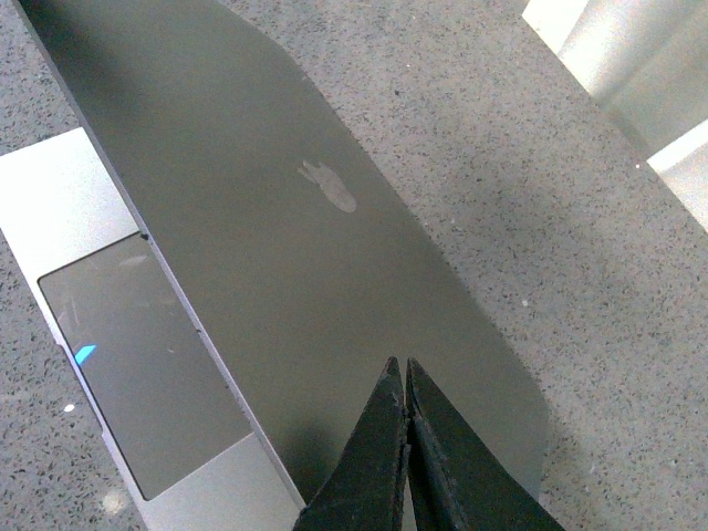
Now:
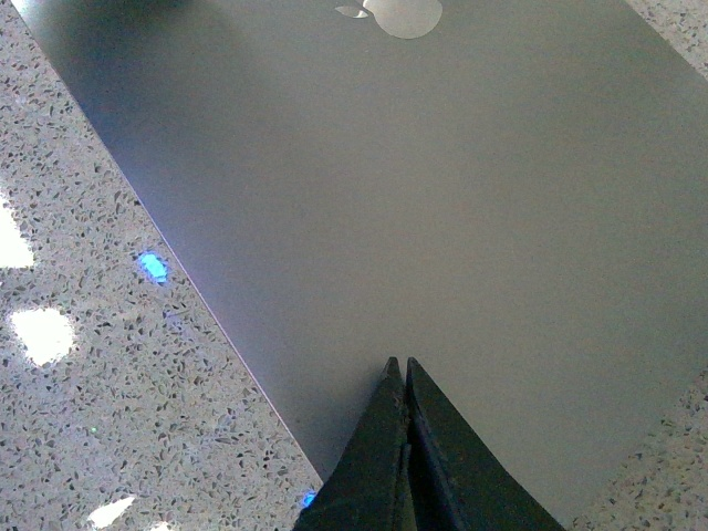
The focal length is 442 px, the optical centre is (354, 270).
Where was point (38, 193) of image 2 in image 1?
out of view
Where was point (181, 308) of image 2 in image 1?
[87, 458]
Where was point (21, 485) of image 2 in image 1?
out of view
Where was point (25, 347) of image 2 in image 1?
out of view
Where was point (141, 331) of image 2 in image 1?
[50, 477]
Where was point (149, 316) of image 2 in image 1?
[60, 465]
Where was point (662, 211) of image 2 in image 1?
hidden
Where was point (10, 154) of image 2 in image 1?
out of view
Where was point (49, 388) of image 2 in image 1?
out of view
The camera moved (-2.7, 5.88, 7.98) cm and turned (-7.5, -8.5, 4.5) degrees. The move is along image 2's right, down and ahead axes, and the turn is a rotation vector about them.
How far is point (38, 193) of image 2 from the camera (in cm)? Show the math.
Match in image 1: out of view, so can't triangulate
Depth ~ 18.0 cm
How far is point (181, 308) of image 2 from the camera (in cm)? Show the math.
Match in image 1: (87, 458)
Lens distortion: small
Without the rotation = (87, 458) rotated by (7.5, 8.5, -4.5) degrees = (191, 398)
Disparity in y = 398 - 308 = 90 px
Pixels from centre = 398 - 270 = 128 px
Depth = (focal length * move down - pixels from centre * move ahead) / disparity = (442 * 5.88 - 128 * 7.98) / 90 = (2598.96 - 1021.44) / 90 = 1577.52 / 90 = 17.5 cm
